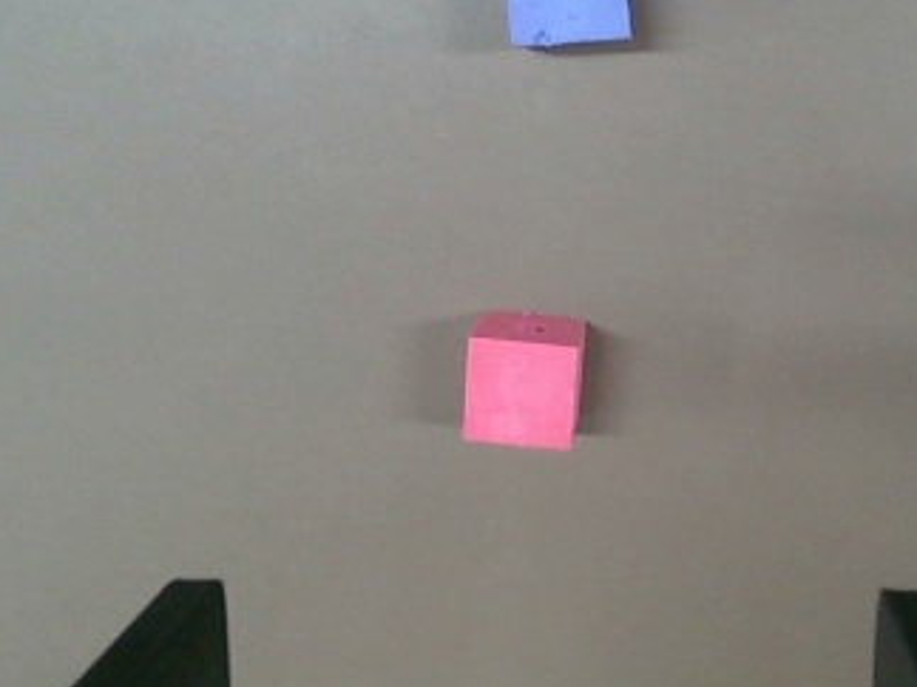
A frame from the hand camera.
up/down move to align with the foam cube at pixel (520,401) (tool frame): 0.065 m down.
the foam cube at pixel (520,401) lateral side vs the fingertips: Left.
